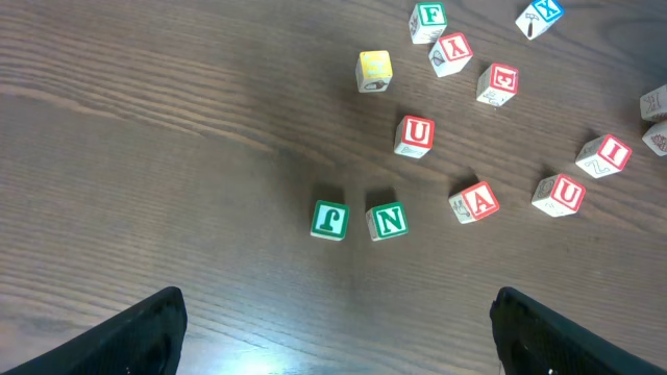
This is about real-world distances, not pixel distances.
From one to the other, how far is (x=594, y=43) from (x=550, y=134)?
0.145 metres

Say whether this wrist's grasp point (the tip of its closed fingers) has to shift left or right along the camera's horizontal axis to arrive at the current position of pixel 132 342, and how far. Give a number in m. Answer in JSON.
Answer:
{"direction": "left", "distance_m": 0.043}

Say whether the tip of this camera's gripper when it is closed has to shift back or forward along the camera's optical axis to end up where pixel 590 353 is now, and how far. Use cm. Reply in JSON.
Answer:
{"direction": "back", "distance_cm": 3.4}

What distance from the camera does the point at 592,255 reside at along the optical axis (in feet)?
1.150

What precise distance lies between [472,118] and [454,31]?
0.110m

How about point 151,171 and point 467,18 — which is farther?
point 467,18

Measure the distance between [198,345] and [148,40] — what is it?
0.314m

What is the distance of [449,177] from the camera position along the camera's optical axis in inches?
13.97

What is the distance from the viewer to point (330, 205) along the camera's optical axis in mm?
306

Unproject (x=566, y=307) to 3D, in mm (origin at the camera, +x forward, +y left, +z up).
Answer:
(336, -231, -120)

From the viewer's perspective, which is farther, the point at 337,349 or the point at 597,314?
the point at 597,314

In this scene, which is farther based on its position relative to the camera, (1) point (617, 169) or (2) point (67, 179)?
(1) point (617, 169)

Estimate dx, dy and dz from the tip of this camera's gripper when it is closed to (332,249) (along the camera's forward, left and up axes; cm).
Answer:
(23.2, 0.2, -2.5)

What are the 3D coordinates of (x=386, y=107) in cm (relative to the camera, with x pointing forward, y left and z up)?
(36.6, -5.5, 8.7)

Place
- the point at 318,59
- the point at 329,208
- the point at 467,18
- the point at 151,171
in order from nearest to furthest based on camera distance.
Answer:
the point at 329,208
the point at 151,171
the point at 318,59
the point at 467,18

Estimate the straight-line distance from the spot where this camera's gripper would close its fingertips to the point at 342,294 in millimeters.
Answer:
234

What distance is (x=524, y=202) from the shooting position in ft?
1.170

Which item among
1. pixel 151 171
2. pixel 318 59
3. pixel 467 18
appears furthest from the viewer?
pixel 467 18

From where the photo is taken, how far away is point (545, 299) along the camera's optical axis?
0.336 metres

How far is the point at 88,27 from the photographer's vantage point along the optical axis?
356 millimetres

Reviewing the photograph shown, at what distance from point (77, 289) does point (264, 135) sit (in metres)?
0.218

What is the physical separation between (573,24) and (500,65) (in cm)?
15.4

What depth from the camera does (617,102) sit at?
39.5 centimetres

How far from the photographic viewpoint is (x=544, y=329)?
0.234ft

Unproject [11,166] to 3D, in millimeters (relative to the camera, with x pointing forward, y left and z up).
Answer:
(317, 306, 21)

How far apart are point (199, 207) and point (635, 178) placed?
470 millimetres

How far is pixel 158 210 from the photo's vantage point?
1.052ft
